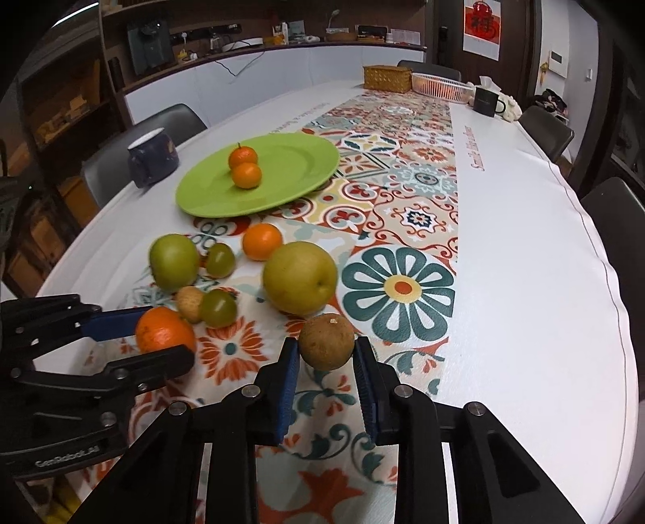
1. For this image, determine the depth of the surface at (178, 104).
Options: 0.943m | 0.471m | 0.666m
0.471m
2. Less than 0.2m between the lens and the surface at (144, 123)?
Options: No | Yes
No
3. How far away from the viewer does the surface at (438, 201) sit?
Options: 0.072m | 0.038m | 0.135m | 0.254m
0.254m
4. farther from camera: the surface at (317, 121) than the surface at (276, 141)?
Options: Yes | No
Yes
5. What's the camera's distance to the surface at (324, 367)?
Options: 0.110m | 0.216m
0.110m
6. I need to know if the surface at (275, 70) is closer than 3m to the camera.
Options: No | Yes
Yes
